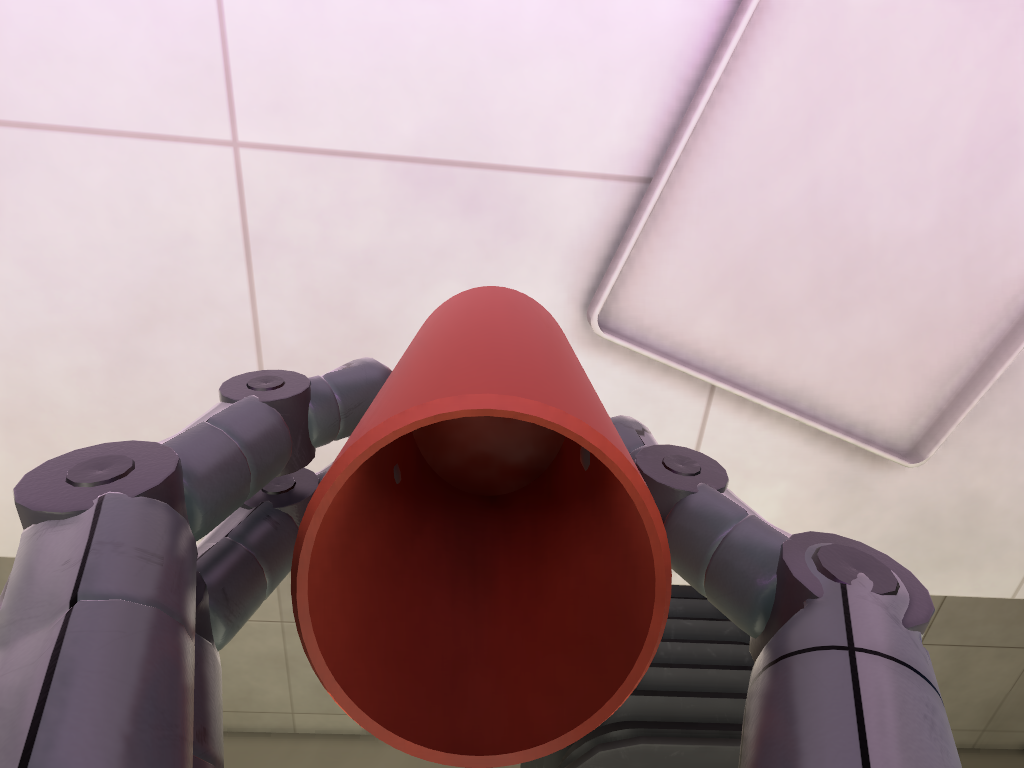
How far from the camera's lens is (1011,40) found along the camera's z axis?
27.5cm

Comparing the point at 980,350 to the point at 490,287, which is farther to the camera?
the point at 980,350

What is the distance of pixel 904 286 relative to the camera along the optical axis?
32.5 cm

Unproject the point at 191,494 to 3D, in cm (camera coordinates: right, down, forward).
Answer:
(-4.6, 1.6, 7.5)

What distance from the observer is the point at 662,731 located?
20.20 inches

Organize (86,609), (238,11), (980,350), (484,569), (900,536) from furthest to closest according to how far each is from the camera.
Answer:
1. (900,536)
2. (980,350)
3. (238,11)
4. (484,569)
5. (86,609)

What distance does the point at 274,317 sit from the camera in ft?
1.06

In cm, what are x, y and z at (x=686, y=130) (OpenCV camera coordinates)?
(9.1, -13.2, 27.1)

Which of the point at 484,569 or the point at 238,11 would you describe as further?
the point at 238,11

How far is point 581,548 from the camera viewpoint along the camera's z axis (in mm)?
114

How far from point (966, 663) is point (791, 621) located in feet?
7.75

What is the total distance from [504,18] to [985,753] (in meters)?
2.79

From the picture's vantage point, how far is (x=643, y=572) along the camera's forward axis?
0.270 feet

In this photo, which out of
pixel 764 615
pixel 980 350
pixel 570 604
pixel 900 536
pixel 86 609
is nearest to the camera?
pixel 86 609

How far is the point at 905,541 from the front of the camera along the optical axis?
1.345 ft

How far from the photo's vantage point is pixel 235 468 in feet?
0.27

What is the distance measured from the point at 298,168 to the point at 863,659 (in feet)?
1.05

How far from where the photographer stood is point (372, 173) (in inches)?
11.59

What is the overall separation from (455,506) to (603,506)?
0.171ft

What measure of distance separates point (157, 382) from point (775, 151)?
0.40 metres

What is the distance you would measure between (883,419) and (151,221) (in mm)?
486

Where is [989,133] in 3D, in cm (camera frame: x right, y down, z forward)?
(26.9, -14.1, 29.2)

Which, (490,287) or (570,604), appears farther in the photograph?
(490,287)
